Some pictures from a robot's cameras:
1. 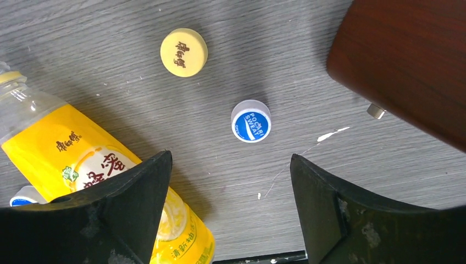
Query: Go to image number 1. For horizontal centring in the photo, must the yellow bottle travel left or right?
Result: right
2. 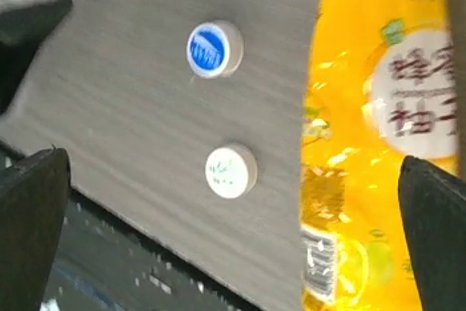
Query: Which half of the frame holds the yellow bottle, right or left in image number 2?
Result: right
